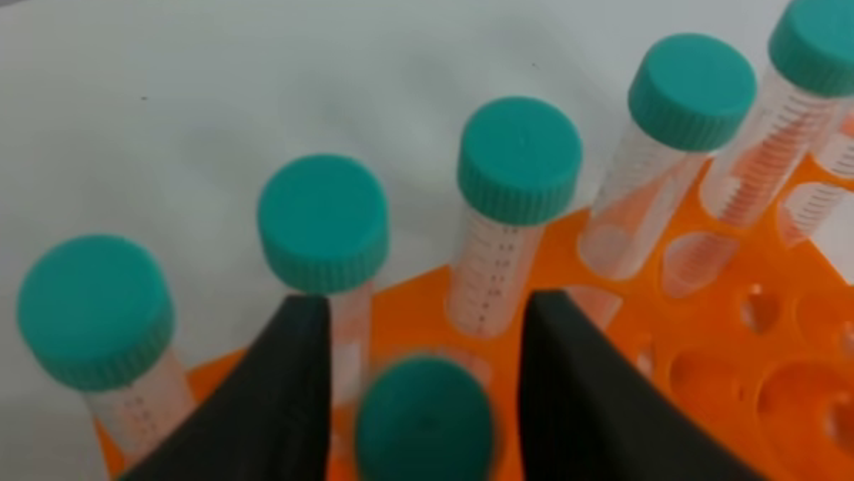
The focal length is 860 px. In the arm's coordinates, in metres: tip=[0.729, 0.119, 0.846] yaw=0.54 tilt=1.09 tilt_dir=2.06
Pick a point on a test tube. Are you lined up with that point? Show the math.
Test tube: at (425, 420)
Going straight down, the gripper lands: below the image
Offset right in the image ≈ -0.002 m
Offset up in the image ≈ -0.014 m (measured parallel to the ground, though from here the point appears above the landing spot)
Image right, in the arm's axes = (cos(yaw), sin(yaw)) = (cos(0.54), sin(0.54)) = (0.858, 0.514)
Image up, in the arm's axes = (-sin(yaw), cos(yaw)) = (-0.514, 0.858)
Move = offset right × image right + offset up × image up = -0.002 × (0.858, 0.514) + (-0.014) × (-0.514, 0.858) = (0.005, -0.013) m
New position = tip + move = (0.729, 0.119) + (0.005, -0.013) = (0.734, 0.106) m
Distance to move = √(0.005² + (-0.013)²) = 0.014 m
Lined up (within 0.02 m)? 0.014 < 0.02, so yes
